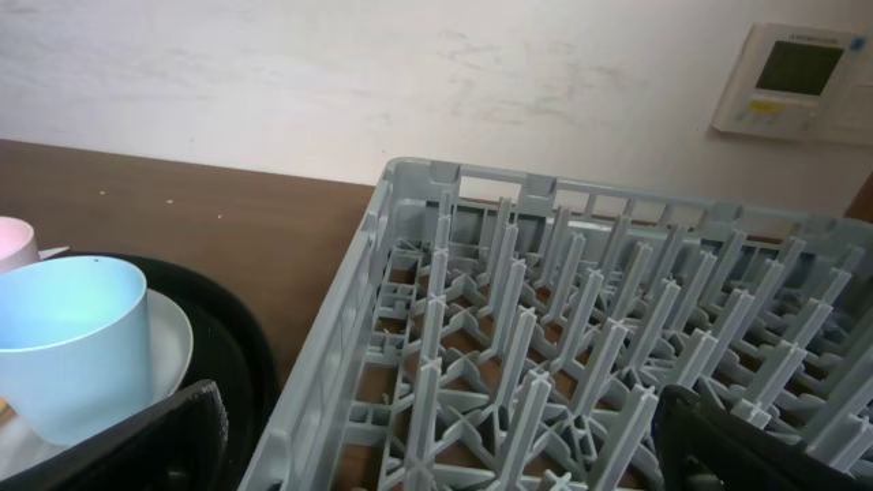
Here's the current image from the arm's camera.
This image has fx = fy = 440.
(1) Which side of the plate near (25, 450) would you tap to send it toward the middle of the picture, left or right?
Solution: Left
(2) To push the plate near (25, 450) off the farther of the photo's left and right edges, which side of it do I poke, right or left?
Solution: Left
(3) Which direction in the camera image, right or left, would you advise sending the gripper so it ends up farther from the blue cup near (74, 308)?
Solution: Right
